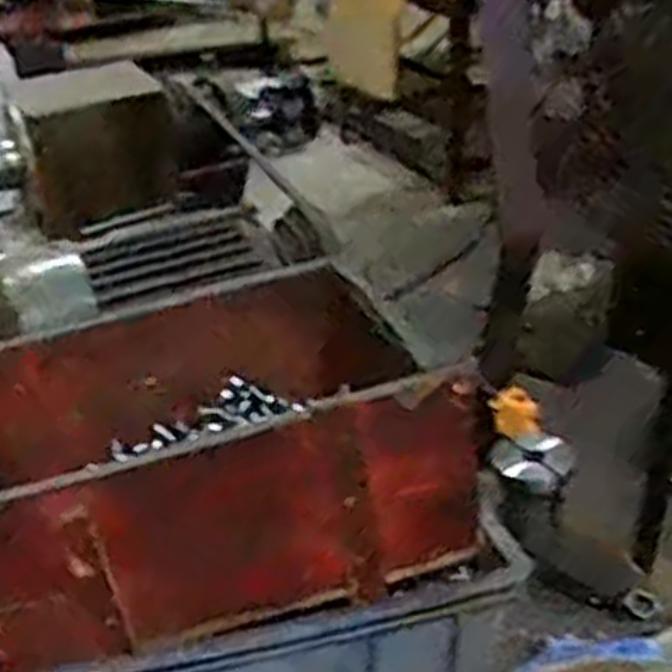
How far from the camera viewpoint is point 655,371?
2.434 m

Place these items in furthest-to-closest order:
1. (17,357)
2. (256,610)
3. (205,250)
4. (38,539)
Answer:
1. (205,250)
2. (17,357)
3. (256,610)
4. (38,539)

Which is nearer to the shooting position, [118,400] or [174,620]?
[174,620]

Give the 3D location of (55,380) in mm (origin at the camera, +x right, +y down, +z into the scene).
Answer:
(-232, 36, 871)

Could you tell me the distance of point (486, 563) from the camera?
2.588ft

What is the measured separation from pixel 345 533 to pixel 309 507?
38mm

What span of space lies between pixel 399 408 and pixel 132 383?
29.2 centimetres

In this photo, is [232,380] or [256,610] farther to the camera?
[232,380]

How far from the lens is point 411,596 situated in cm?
76.2

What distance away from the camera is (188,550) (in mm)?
700

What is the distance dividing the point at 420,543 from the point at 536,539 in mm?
265

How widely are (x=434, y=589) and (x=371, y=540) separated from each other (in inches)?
2.92

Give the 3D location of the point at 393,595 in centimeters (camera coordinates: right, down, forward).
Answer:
(4.1, 18.5, 75.8)

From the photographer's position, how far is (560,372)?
2766 millimetres

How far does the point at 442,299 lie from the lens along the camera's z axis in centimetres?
284.8

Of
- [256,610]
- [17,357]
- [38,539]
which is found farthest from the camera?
[17,357]

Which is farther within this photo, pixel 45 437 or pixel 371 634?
pixel 45 437

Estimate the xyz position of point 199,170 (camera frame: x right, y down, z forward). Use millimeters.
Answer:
(-186, -223, 1473)

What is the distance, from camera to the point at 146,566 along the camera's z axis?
0.699 m

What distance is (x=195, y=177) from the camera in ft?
4.871

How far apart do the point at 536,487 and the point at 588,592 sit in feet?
0.328

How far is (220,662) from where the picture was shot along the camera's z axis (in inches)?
29.06

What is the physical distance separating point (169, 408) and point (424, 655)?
0.291 m
